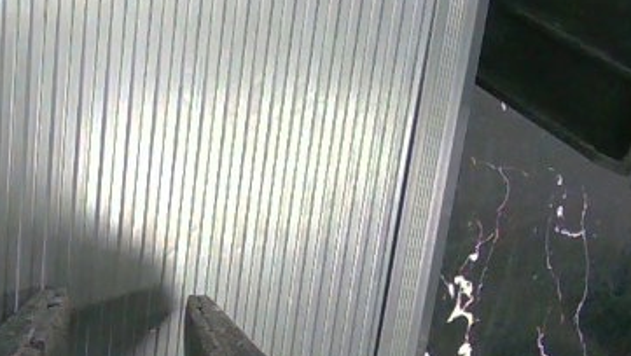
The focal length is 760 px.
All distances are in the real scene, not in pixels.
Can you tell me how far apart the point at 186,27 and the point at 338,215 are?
0.053 metres

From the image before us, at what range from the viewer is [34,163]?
0.131 m

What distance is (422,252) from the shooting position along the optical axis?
0.181m

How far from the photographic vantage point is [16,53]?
4.96 inches

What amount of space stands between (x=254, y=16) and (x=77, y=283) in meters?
0.062

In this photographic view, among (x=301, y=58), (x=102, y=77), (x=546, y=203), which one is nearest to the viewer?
(x=102, y=77)

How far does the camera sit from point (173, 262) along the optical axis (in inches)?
5.91

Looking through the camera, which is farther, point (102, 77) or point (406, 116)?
point (406, 116)

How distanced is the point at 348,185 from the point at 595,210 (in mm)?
217

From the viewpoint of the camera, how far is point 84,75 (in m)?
0.133

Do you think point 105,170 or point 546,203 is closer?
point 105,170

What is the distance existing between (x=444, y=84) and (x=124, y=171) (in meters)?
0.073

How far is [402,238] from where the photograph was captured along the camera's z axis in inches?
6.99

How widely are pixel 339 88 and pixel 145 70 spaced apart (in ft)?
0.138

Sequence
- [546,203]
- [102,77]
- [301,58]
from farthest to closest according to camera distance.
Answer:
[546,203] > [301,58] > [102,77]

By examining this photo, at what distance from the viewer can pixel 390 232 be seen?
17.6 centimetres

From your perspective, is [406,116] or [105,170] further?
[406,116]

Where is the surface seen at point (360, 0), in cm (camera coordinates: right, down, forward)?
(0.8, -3.5, 16.0)

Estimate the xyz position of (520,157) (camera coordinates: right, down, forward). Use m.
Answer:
(0.078, -0.007, 0.328)

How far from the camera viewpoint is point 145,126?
0.465 feet

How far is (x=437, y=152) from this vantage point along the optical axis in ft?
0.582

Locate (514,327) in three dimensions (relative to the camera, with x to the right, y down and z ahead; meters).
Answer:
(0.082, 0.064, 0.347)

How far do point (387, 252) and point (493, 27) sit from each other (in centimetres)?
8.2
